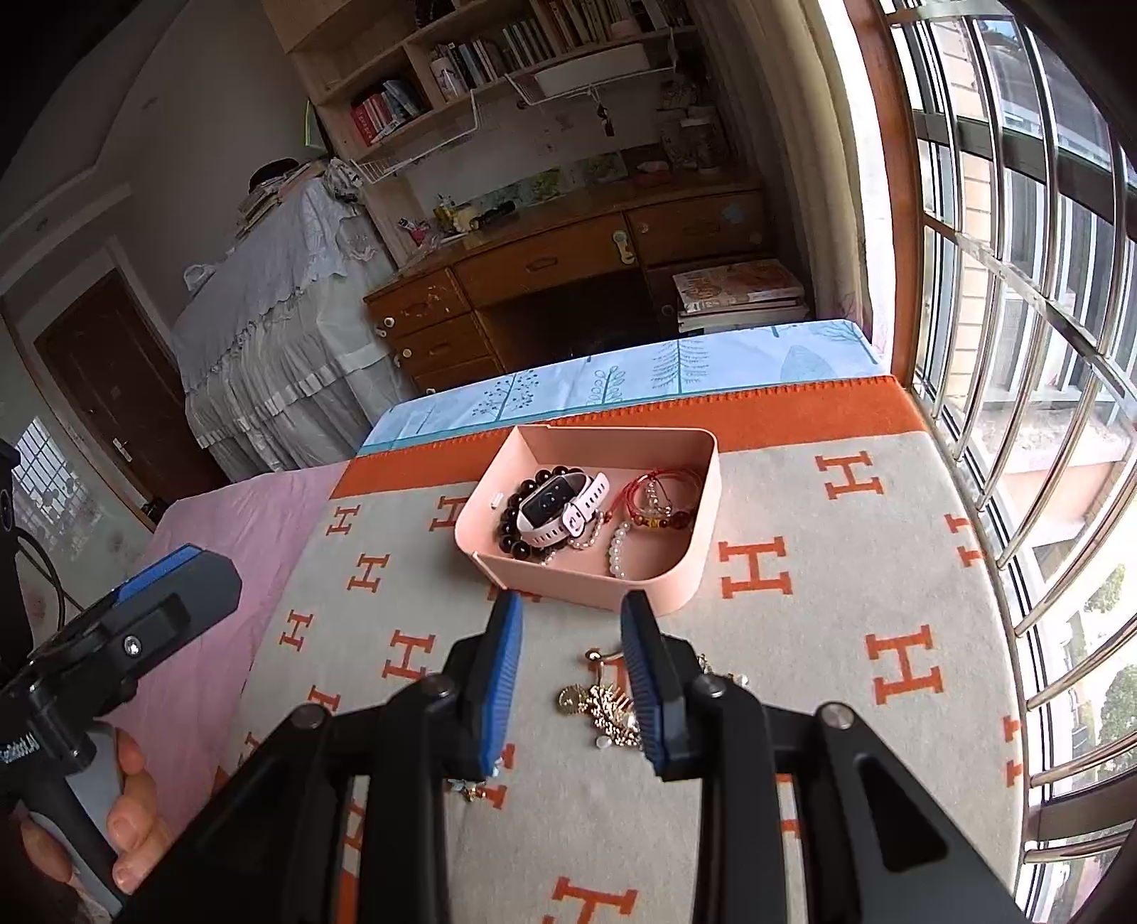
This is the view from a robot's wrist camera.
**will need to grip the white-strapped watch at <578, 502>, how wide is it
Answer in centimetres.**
I'd say 7.3 centimetres.

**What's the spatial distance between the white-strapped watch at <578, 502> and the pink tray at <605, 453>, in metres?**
~0.072 metres

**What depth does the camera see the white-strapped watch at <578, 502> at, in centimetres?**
The white-strapped watch at <578, 502> sits about 29.6 centimetres away.

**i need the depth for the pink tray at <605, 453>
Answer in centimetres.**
Around 35.3 centimetres.

